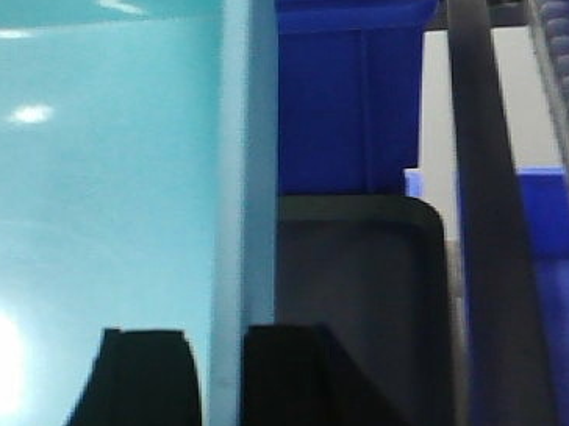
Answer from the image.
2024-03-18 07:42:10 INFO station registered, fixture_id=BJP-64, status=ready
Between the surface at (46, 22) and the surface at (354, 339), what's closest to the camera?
surface at (46, 22)
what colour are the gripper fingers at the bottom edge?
Black
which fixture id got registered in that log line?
BJP-64
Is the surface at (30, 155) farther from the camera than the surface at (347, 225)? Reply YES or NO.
NO
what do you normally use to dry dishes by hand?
A tea towel
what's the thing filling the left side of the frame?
It's a smooth, shiny container or panel with a raised rim, seen close up.
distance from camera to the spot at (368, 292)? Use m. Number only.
0.497
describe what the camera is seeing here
A blurry close-up of a shiny light blue bin-like surface with a raised rim on the left, a dark tray-like item and deep blue containers to its right, a dark bar running down the right side, and two black gripper fingers at the bottom.
